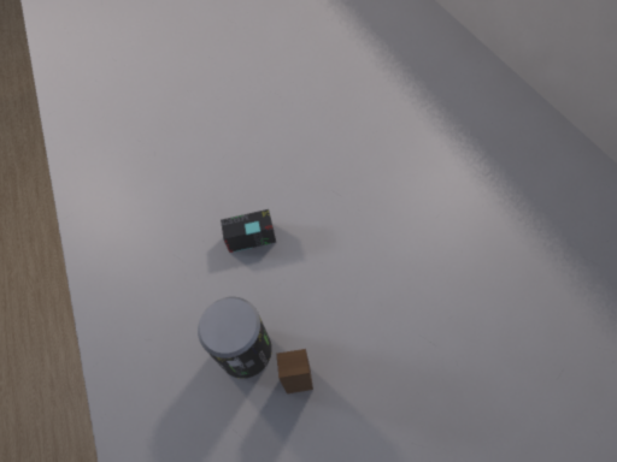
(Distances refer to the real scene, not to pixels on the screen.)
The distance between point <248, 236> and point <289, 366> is 23 centimeters.
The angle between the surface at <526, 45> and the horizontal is 90 degrees.
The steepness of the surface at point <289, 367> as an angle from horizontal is 0 degrees.
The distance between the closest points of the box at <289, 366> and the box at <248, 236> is 20 centimeters.
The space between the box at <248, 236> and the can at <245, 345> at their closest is 12 centimeters.
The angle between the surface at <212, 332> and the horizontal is 0 degrees.
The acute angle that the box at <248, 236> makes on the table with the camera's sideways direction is 13 degrees.
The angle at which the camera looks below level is 58 degrees.
